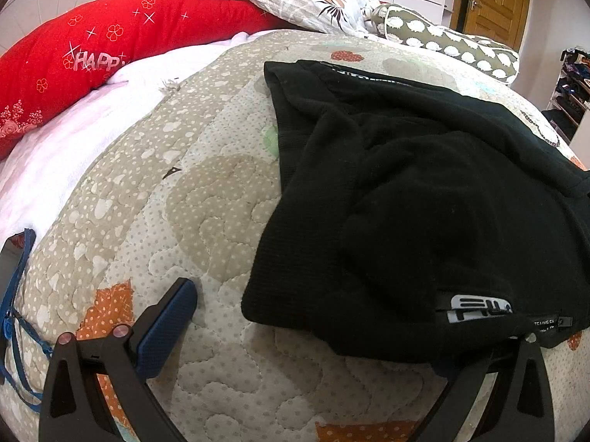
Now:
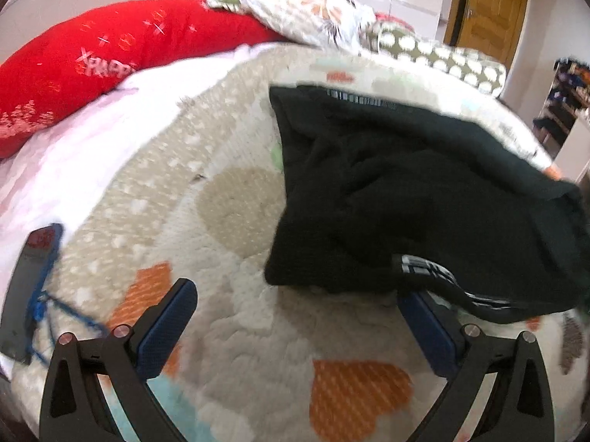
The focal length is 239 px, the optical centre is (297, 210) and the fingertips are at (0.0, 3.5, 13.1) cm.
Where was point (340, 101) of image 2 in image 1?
[348, 77]
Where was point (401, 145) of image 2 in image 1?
[424, 127]
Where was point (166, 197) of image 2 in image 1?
[134, 196]
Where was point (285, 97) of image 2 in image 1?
[283, 73]
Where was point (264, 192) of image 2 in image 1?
[252, 186]
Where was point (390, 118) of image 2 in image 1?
[407, 95]
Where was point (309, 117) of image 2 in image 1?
[312, 93]
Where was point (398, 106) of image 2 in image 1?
[414, 85]
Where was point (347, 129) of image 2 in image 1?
[358, 107]
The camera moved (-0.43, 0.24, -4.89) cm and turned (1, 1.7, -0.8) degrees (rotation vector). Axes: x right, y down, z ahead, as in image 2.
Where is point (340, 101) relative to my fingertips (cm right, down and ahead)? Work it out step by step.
Same point in image 1: (348, 77)
Lens distortion: too large to triangulate
Depth by eye ≈ 23.8 cm
Right of the camera ≈ 4.7 cm
Down from the camera ≈ -11.9 cm
From the fingertips = (right, down, depth) − fingertips = (4.7, -11.9, 23.8) − (0.0, 3.5, 13.1) = (4.7, -15.4, 10.7) cm
Is that point where the fingertips would close? no
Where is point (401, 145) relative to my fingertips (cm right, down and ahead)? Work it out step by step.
Same point in image 1: (424, 127)
Lens distortion: too large to triangulate
Depth by eye ≈ 20.4 cm
Right of the camera ≈ 9.8 cm
Down from the camera ≈ -6.1 cm
From the fingertips = (right, down, depth) − fingertips = (9.8, -6.1, 20.4) − (0.0, 3.5, 13.1) = (9.8, -9.6, 7.3) cm
Is that point where the fingertips would close? no
